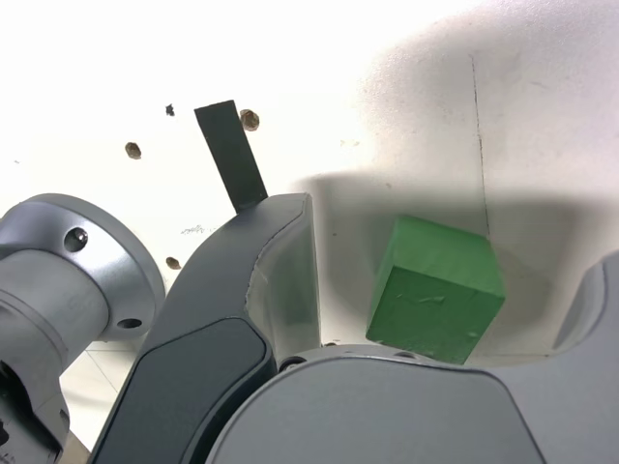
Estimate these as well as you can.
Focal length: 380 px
1. Depth difference? the point at (28, 293) vs. the point at (411, 302). Give it in inches. Answer in a sentence.
I'd say 1.6 in.
2. Depth difference? the point at (99, 303) vs. the point at (606, 188). Give it in inches. Answer in a sentence.
I'd say 2.7 in.
3. Along the viewing direction, how far away is the point at (611, 205) (inches)? Answer in a sentence.
It's 5.6 in away.
